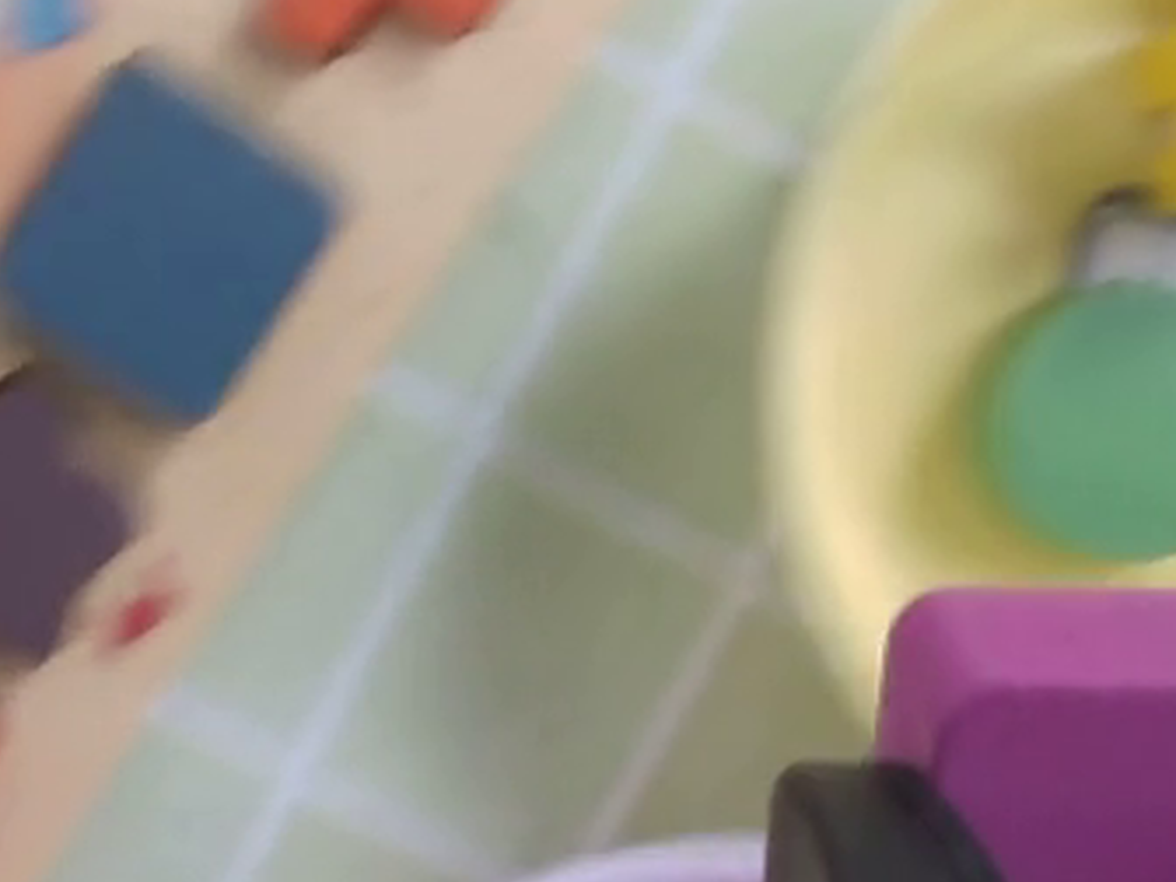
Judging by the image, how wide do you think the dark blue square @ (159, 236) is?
Somewhere near 3.3 centimeters.
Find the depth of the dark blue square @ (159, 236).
25.4 centimeters, roughly.
